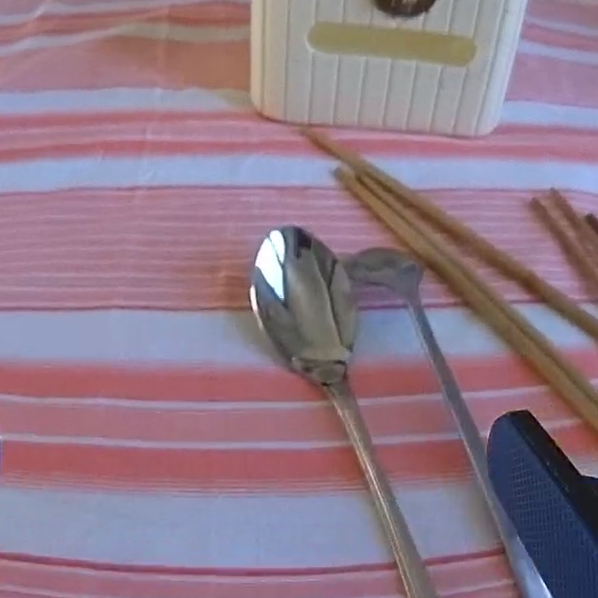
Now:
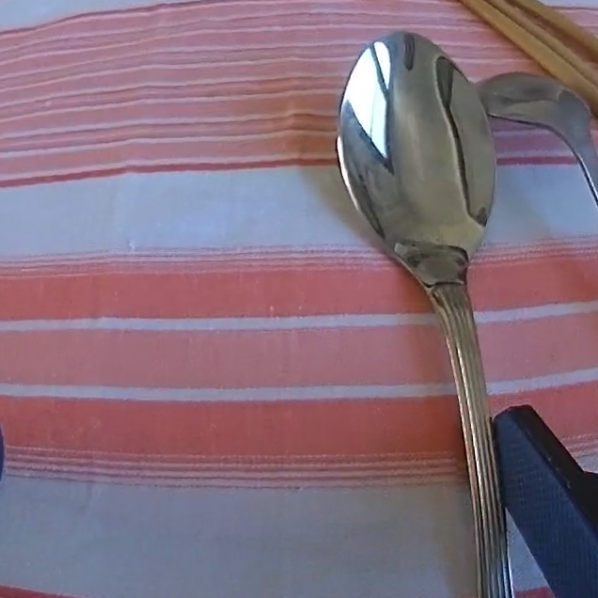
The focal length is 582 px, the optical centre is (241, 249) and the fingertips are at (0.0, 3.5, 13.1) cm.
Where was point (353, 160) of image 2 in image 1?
[263, 305]
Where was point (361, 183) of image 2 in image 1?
[269, 320]
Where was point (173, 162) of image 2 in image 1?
[144, 303]
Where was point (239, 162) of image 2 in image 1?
[187, 306]
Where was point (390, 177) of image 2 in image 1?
[288, 316]
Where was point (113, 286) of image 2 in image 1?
[106, 379]
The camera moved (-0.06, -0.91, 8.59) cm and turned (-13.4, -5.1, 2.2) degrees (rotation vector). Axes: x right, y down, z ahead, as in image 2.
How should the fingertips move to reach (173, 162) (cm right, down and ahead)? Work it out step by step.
In image 1: (144, 303)
Lens distortion: small
Corrected for the turn = (144, 303) rotated by (13.4, 5.1, -2.2) degrees = (196, 169)
Disparity in x = 196 - 173 = 23 px
Pixels from centre = 196 - 241 = -45 px
Depth = (focal length × move right - pixels from centre × move ahead) / disparity = (582 × (-0.06) - (-45) × 8.59) / 23 = (-34.92 - (-386.55)) / 23 = 351.63 / 23 = 15.3 cm
Right of the camera = (x - centre x) × depth / focal length = (173 - 241) × 15.3 / 582 = -1.8 cm
Down from the camera = (y - centre y) × depth / focal length = (162 - 249) × 15.3 / 582 = -2.3 cm
Offset = (right, down, depth) - fingertips = (-1.8, -2.3, 15.3) - (0.0, 3.5, 13.1) = (-1.8, -5.8, 2.2) cm
Between the fingers? no
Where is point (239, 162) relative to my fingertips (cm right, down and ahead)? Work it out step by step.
In image 1: (187, 306)
Lens distortion: small
Corrected for the turn = (187, 306) rotated by (13.4, 5.1, -2.2) degrees = (239, 170)
Disparity in y = 170 - 162 = 8 px, too small to triangulate
Depth ≈ 15.5 cm
Right of the camera = (x - centre x) × depth / focal length = (239 - 241) × 15.5 / 582 = -0.1 cm
Down from the camera = (y - centre y) × depth / focal length = (162 - 249) × 15.5 / 582 = -2.3 cm
Offset = (right, down, depth) - fingertips = (-0.1, -2.3, 15.5) - (0.0, 3.5, 13.1) = (-0.1, -5.8, 2.4) cm
Between the fingers? no
